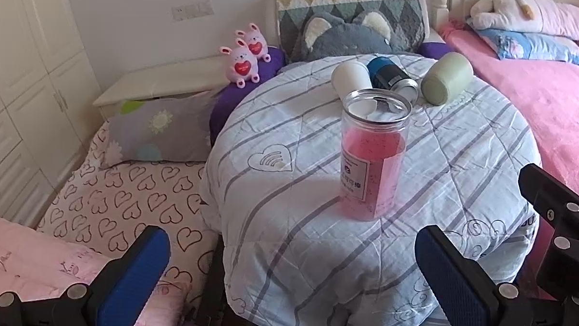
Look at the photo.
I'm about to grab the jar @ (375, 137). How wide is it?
6.1 cm
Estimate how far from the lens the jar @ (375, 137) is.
25.9 cm
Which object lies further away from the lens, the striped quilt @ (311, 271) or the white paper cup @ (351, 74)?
The white paper cup
